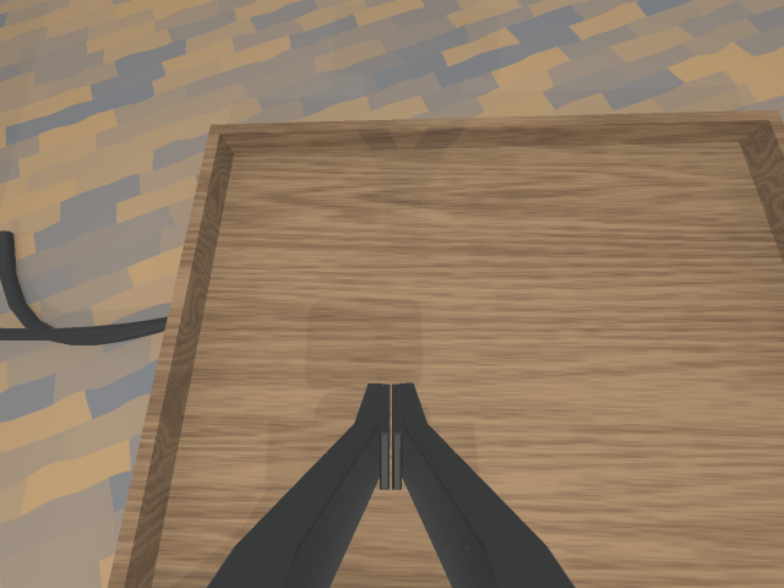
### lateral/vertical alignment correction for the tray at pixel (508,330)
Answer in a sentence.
Depth aside, aligning with the tray needs a move of 5.9 cm to the right and 1.0 cm up.

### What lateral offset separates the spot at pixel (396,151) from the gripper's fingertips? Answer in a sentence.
The lateral offset of the spot at pixel (396,151) from the gripper fingertips is 0.3 cm to the right.

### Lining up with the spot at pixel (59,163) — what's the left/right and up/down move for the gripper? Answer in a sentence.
For the TCP to aim directly at the spot at pixel (59,163), the required in-plane correction is 21.5 cm to the left and 10.3 cm up.

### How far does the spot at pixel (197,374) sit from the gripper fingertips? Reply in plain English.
Distance from the fingertips to the spot at pixel (197,374): 11.1 cm.

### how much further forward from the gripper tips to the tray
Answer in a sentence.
Measured along the approach axis, the fingertips are short of the tray by 5.6 cm.

